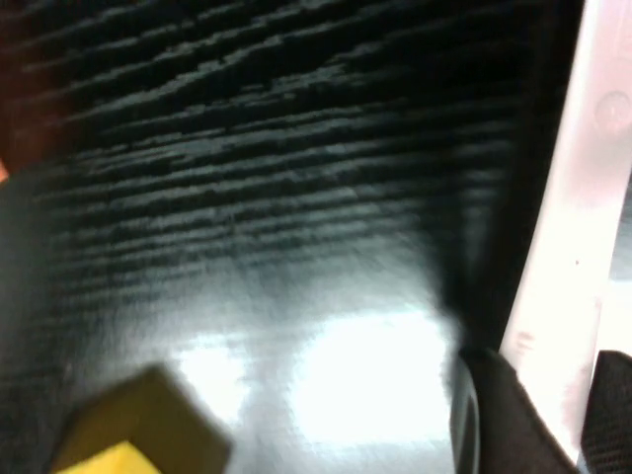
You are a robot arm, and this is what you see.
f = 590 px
<question>Tell me how far it is between the surface at <584, 412> and the surface at <625, 415>. Measure in mm. Don't use digits.</question>
<answer>thirteen millimetres</answer>
<question>Tell me how far it is between the surface at <281, 451> and the surface at <172, 449>. Measure in mm. Don't use digits.</question>
<answer>thirty-one millimetres</answer>
<question>Tell me how far it is between the surface at <213, 439> and the surface at <150, 448>. Measure in mm. Don't use digits.</question>
<answer>twenty-one millimetres</answer>
<question>which is deeper the surface at <281, 451> or the surface at <614, 447></question>
<answer>the surface at <281, 451></answer>
<question>Which is closer to the camera if you compare the surface at <172, 449> and the surface at <625, 415>?</question>
<answer>the surface at <625, 415></answer>
<question>Tell me the depth offset from the surface at <584, 412> to the surface at <213, 439>. Measure in mm. Don't use digits.</question>
<answer>sixty-five millimetres</answer>
<question>Distance of the surface at <150, 448> from the lens in mm? Don't use digits.</question>
<answer>one hundred fifty millimetres</answer>
